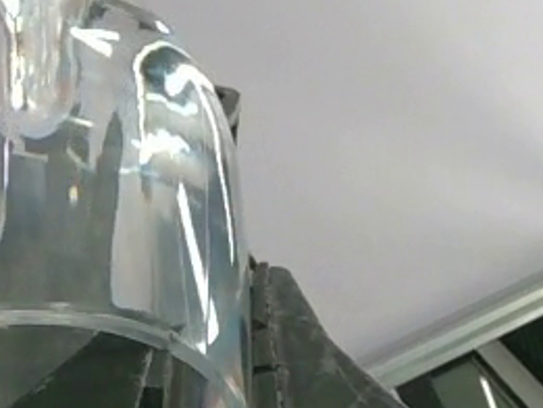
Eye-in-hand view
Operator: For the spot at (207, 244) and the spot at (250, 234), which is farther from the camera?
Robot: The spot at (250, 234)
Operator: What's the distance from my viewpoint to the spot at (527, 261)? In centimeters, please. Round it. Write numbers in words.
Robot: Ninety-five centimetres
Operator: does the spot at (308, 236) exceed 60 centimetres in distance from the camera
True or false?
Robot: True
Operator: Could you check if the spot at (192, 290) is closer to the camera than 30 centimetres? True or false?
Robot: True
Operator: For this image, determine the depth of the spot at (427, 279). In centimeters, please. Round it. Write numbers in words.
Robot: Ninety-three centimetres
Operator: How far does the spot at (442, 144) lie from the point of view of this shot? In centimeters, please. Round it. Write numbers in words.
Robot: Eighty-nine centimetres
